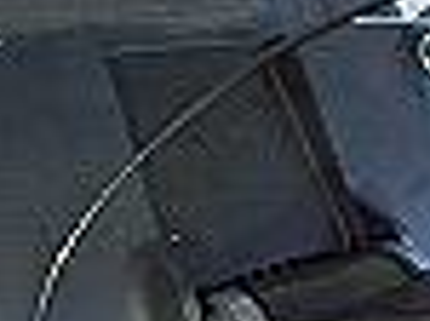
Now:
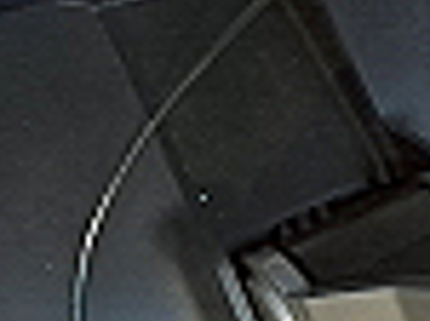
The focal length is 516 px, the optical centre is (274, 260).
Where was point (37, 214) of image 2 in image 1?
[12, 228]
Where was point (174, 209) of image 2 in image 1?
[147, 243]
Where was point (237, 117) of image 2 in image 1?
[218, 169]
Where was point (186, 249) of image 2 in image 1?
[153, 282]
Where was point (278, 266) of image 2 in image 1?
[242, 306]
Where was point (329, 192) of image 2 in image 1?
[296, 250]
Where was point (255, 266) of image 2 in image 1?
[218, 304]
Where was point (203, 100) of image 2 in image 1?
[189, 149]
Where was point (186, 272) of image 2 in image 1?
[150, 304]
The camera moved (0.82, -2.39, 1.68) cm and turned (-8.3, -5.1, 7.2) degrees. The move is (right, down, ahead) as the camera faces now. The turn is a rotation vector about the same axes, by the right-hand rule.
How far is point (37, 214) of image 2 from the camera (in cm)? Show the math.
Match in image 1: (12, 228)
Lens distortion: small
With the camera's turn undone = (12, 228) rotated by (8.3, 5.1, -7.2) degrees = (58, 185)
Disparity in y = 185 - 214 = -29 px
Pixels from centre = 185 - 260 = -75 px
Depth = (focal length * move down - pixels from centre * move ahead) / disparity = (516 * (-2.39) - (-75) * 1.68) / (-29) = (-1233.24 - (-126)) / (-29) = -1107.24 / (-29) = 38.2 cm
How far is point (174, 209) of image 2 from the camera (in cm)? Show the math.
Match in image 1: (147, 243)
Lens distortion: small
With the camera's turn undone = (147, 243) rotated by (8.3, 5.1, -7.2) degrees = (188, 182)
Disparity in y = 182 - 209 = -27 px
Pixels from centre = 182 - 260 = -78 px
Depth = (focal length * move down - pixels from centre * move ahead) / disparity = (516 * (-2.39) - (-78) * 1.68) / (-27) = (-1233.24 - (-131.04)) / (-27) = -1102.2 / (-27) = 40.8 cm
